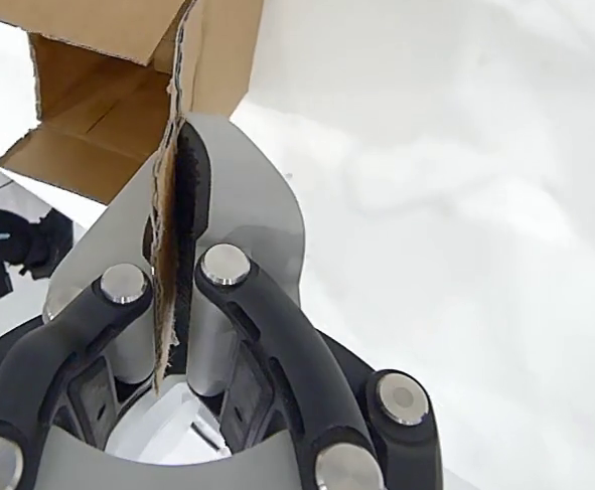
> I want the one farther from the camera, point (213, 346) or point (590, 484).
Point (590, 484).
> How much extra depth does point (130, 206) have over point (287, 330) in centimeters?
2 cm.
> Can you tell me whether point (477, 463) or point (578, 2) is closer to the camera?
Point (578, 2).
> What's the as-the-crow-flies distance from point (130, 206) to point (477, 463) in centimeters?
32 cm.
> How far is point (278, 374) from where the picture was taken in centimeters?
8 cm.
